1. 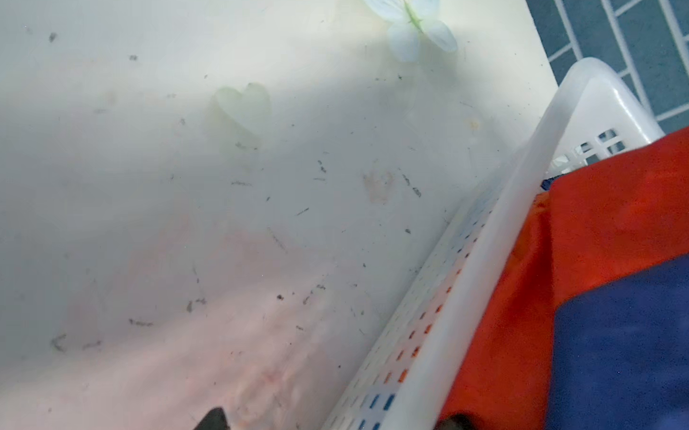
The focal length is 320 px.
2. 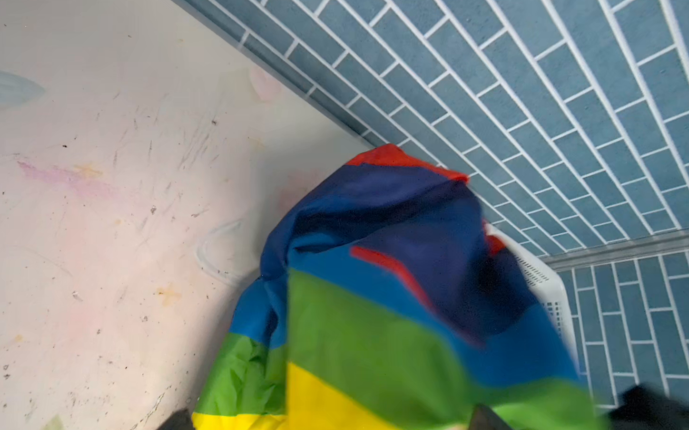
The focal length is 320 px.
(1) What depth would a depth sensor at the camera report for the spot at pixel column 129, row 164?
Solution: Roughly 13.0 inches.
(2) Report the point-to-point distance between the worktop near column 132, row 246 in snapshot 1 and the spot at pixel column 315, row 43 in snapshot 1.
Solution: Roughly 6.8 inches.
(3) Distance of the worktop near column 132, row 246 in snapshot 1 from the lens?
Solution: Roughly 5.9 inches.
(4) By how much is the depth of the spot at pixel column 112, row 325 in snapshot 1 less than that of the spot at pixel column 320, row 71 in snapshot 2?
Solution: 14.3 inches.
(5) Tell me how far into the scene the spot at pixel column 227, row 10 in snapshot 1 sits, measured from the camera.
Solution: Roughly 8.0 inches.
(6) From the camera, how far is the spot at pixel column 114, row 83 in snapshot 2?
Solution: Roughly 13.5 inches.
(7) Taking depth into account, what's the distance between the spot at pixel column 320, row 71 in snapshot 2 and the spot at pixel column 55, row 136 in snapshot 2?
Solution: Roughly 13.5 inches.
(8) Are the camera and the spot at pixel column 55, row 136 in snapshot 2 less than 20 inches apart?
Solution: Yes.
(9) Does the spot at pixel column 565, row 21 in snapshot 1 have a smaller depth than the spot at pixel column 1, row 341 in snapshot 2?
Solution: No.
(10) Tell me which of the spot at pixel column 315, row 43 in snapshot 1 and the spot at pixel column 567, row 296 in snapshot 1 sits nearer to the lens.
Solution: The spot at pixel column 567, row 296 in snapshot 1.
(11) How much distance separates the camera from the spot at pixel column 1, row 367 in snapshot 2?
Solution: Roughly 9.1 inches.
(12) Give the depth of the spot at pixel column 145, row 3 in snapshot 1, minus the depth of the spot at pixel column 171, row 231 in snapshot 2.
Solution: -6.2 inches.
